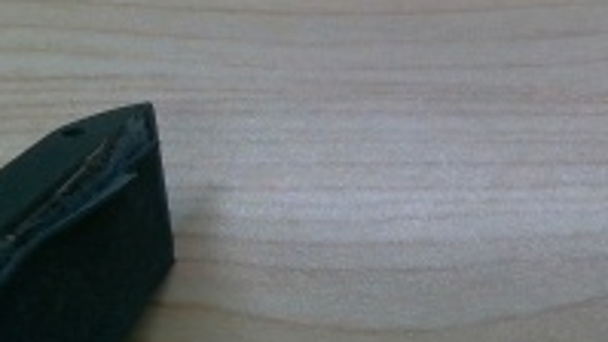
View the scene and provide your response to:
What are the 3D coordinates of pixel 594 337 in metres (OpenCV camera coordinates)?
(0.040, 0.023, 0.088)

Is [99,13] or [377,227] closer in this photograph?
[377,227]

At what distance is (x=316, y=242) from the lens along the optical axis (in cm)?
9.9

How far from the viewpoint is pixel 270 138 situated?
106mm

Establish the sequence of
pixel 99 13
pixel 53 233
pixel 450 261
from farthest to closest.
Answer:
pixel 99 13, pixel 450 261, pixel 53 233

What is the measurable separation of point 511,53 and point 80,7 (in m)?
0.074

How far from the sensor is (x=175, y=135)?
0.110 m

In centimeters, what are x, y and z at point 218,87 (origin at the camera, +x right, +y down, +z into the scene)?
(-1.3, -1.4, 11.1)

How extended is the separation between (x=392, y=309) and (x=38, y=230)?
1.85 inches

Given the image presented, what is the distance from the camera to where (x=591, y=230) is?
0.092 m

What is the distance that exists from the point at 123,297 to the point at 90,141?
0.018 meters

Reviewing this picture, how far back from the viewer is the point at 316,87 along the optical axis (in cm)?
10.8

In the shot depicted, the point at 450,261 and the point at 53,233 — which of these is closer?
the point at 53,233

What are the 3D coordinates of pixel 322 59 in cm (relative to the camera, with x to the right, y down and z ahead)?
(0.3, -1.8, 11.0)

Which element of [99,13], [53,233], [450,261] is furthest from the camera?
[99,13]

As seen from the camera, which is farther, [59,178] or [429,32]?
[429,32]

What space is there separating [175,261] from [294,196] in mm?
19

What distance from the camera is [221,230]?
0.338 ft

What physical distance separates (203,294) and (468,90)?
0.165ft

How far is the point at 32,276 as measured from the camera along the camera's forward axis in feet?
0.225

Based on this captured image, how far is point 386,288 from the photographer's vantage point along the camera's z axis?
0.095 meters

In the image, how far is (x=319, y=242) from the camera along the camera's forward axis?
9.9cm

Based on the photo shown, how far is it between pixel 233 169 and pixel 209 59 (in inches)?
0.80
